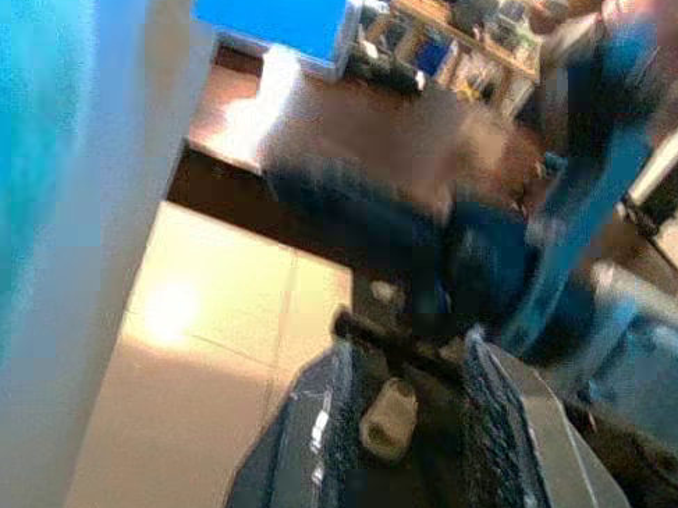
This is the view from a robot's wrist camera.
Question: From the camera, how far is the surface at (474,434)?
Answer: Estimated at 0.093 m.

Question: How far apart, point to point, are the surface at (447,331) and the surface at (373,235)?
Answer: Roughly 0.050 m.

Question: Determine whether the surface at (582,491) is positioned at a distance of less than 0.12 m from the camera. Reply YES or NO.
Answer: YES

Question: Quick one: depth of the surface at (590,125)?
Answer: 0.184 m or so.

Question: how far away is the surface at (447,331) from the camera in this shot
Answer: Roughly 0.226 m.

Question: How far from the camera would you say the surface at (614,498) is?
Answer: 0.071 m from the camera.

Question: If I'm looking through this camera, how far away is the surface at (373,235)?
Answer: Its depth is about 0.213 m.

